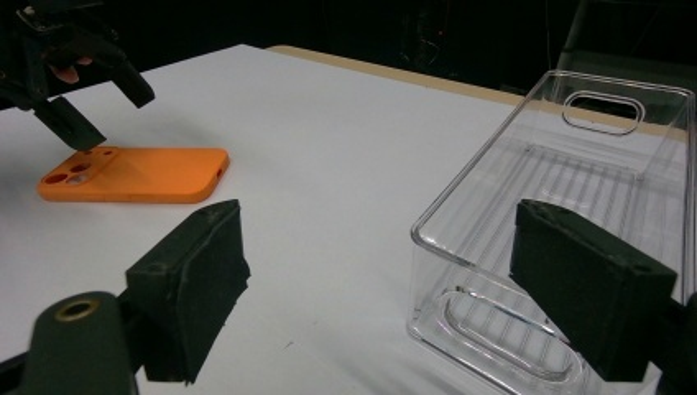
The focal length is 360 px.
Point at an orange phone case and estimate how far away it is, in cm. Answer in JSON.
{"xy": [107, 173], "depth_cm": 31.5}
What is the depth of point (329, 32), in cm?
168.4
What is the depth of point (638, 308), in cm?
6.4
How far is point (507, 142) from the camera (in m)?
0.251
